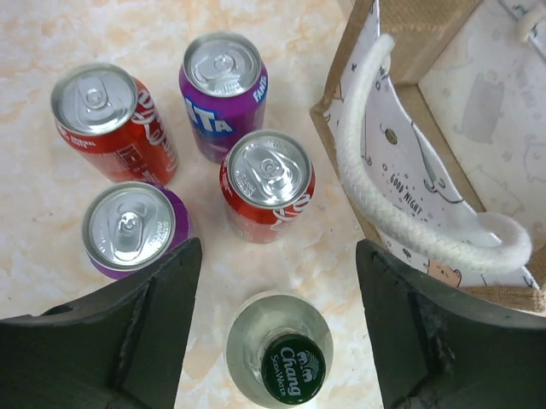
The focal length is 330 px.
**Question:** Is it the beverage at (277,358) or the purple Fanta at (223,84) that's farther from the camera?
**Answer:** the purple Fanta

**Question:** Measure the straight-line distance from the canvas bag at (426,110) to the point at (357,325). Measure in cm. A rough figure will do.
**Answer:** around 24 centimetres

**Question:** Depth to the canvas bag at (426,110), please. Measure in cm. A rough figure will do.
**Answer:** around 37 centimetres

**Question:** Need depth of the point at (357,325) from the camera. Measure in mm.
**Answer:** around 304 millimetres

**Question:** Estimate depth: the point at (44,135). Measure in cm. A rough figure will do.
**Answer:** around 32 centimetres

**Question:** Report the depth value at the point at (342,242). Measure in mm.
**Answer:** around 323 millimetres

